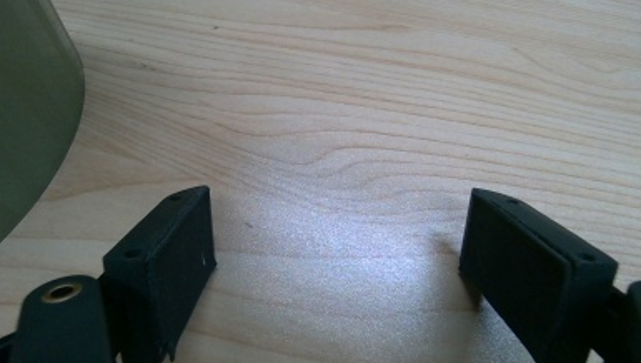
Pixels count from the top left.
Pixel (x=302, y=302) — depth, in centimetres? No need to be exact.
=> 10 cm
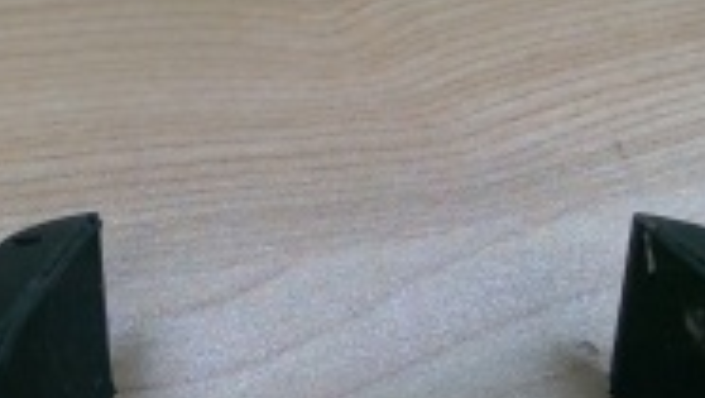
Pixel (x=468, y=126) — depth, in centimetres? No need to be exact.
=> 13 cm
